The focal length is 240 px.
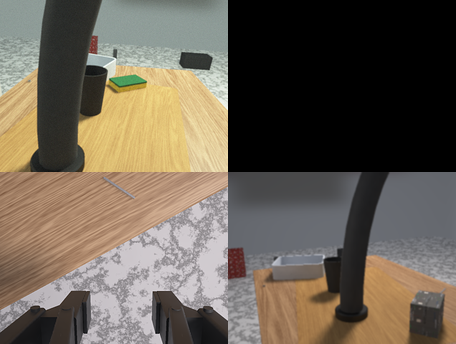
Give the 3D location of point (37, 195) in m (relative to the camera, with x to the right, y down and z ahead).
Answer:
(-0.114, -0.091, 0.360)

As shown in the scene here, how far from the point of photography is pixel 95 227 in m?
0.358

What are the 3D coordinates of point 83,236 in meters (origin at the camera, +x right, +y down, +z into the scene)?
(-0.046, -0.032, 0.360)

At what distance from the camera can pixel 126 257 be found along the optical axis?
1101 millimetres

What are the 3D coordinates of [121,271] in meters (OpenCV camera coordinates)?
(0.034, 0.060, 1.106)

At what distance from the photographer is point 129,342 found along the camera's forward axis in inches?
44.33

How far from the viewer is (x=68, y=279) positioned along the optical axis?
1.123 m

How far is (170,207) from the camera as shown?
0.350m

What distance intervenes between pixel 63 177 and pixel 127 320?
0.875m

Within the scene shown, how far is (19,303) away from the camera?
45.04 inches

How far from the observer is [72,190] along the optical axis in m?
0.357

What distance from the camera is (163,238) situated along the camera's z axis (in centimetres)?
108.6

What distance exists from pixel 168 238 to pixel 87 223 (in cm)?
78.1

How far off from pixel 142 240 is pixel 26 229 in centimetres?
77.4

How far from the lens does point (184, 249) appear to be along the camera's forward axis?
3.554 feet
